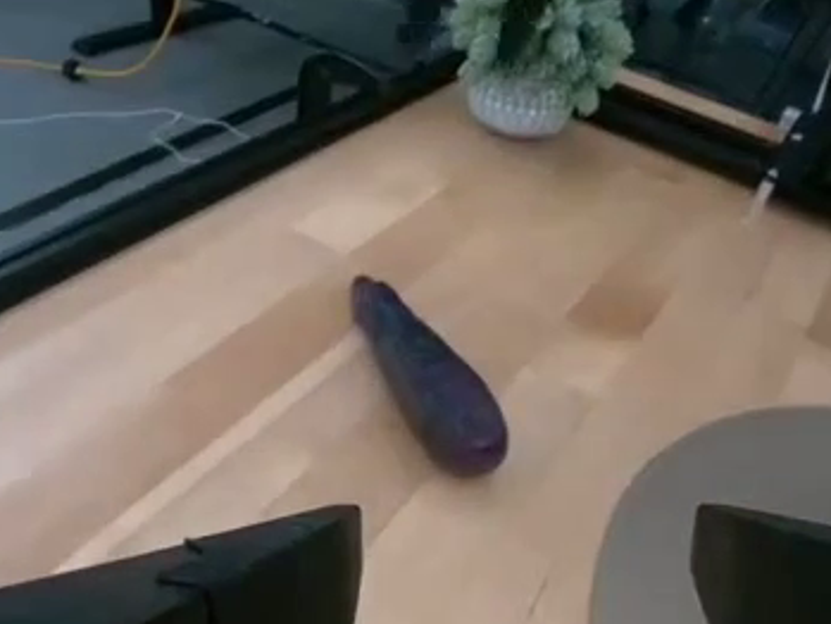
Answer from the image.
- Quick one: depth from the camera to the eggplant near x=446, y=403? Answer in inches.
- 14.4 inches.
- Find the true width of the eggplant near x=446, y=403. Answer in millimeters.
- 39 millimeters.
